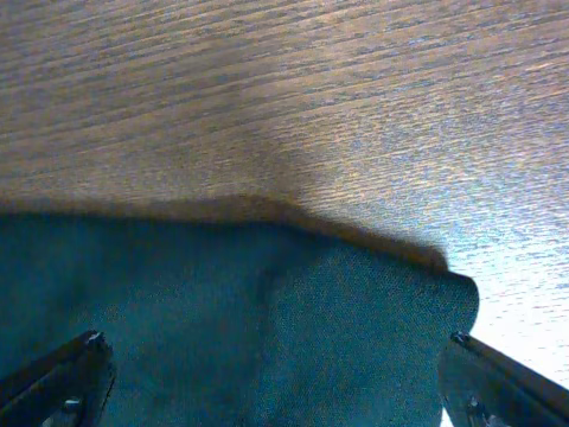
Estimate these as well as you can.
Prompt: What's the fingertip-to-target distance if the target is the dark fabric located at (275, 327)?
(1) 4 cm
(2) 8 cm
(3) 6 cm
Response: 3

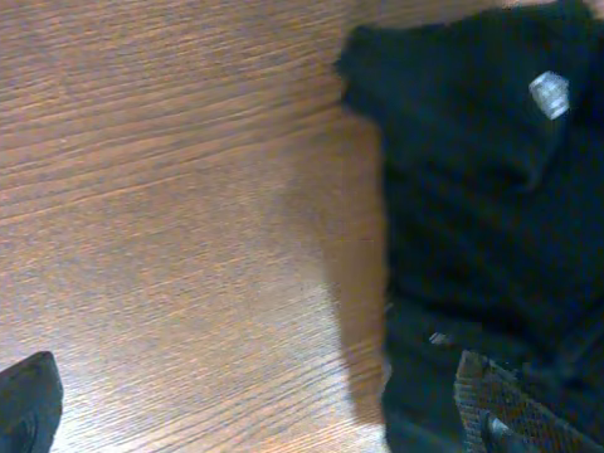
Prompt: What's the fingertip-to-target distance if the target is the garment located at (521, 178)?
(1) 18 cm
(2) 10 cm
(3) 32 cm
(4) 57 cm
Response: 1

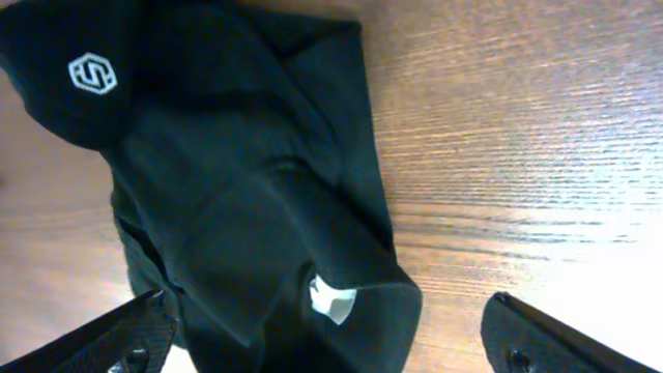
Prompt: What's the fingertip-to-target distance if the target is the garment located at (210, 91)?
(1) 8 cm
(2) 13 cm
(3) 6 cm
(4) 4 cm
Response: 2

